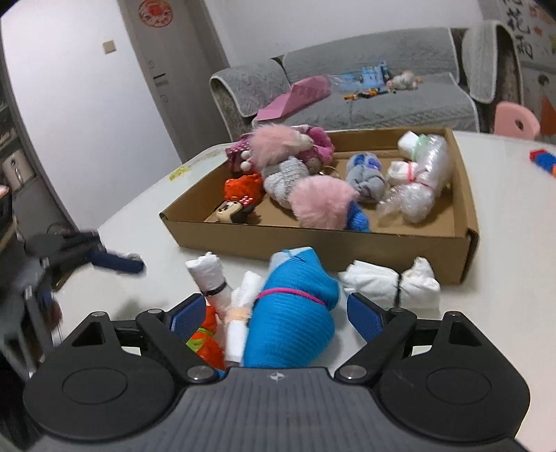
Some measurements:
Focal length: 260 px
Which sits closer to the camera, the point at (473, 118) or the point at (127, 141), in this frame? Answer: the point at (473, 118)
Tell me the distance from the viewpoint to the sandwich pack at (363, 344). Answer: not in this picture
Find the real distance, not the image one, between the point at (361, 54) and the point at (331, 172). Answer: approx. 144.9 cm
